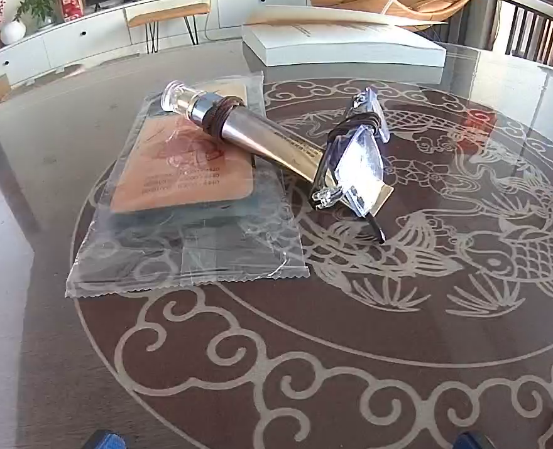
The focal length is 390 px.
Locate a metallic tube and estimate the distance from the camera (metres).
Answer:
(257, 140), 0.200 metres

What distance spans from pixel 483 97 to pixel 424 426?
1.156ft

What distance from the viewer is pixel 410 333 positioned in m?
0.132

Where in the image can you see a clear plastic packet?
(182, 202)

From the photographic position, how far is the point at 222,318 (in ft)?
0.457

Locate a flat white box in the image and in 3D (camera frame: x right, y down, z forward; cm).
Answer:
(340, 46), at (6.4, -19.4, 38.1)

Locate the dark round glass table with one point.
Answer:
(296,392)

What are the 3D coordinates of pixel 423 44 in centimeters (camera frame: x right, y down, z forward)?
(16.5, -22.2, 40.2)

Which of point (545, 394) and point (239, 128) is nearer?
point (545, 394)

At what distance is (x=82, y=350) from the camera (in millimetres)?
131

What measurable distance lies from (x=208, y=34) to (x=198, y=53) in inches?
93.55

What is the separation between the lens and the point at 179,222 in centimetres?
17.0

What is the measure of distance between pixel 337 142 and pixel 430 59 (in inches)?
12.38

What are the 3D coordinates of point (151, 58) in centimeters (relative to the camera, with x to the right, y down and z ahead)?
(-15.3, -21.8, 44.0)

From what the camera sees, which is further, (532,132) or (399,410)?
(532,132)

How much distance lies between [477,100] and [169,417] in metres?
0.377

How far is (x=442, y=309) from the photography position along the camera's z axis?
14.1 cm

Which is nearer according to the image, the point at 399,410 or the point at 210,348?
the point at 399,410

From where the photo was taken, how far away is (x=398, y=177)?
0.213 metres

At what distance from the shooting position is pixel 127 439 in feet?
0.341

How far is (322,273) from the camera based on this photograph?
0.512 feet
